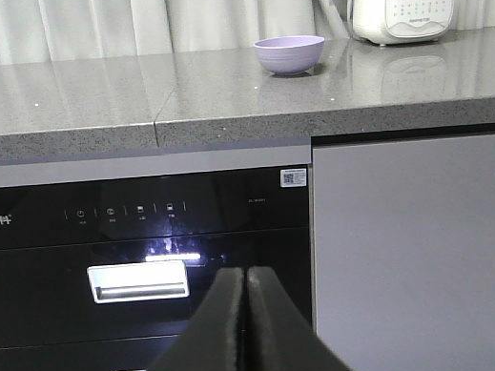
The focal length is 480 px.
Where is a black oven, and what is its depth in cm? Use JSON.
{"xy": [73, 280], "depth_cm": 82.6}
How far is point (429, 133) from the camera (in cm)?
71.7
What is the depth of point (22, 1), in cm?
124.0
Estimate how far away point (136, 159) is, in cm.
72.6
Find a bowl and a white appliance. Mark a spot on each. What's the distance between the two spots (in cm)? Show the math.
Bowl: at (288, 55), depth ≈ 85.4 cm
White appliance: at (401, 8), depth ≈ 103.5 cm
Gap in the image plane ≈ 29.7 cm
Depth gap = 103.5 - 85.4 = 18.1 cm
Straight-line distance = √(gap in the image plane² + depth gap²) = √(29.7² + 18.1²) = 34.8 cm
